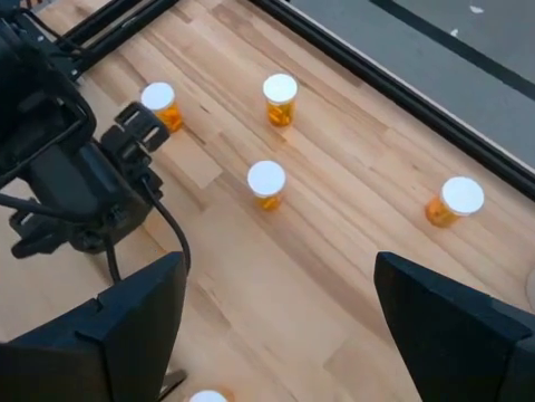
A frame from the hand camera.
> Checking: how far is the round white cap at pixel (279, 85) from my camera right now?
About 48.3 cm.
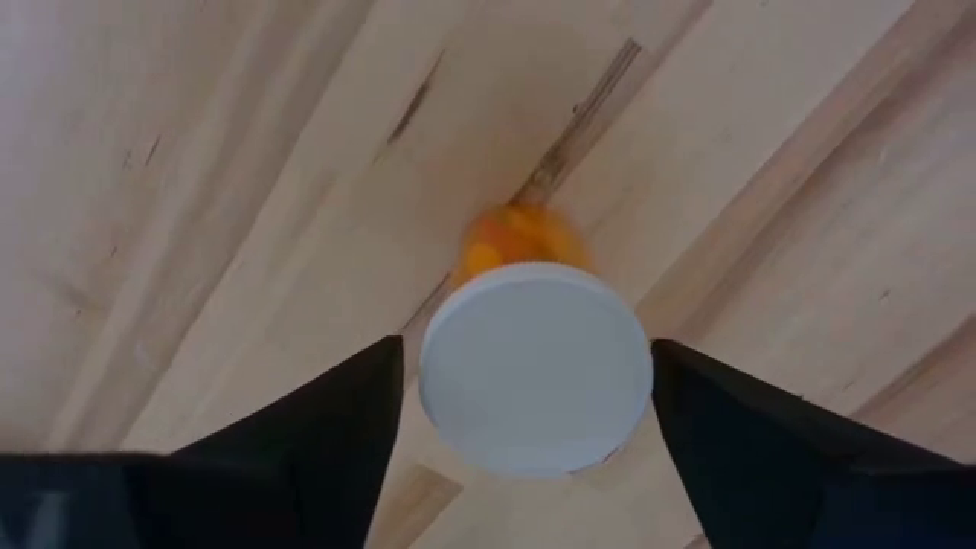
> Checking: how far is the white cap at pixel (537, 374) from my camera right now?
About 9.3 cm.
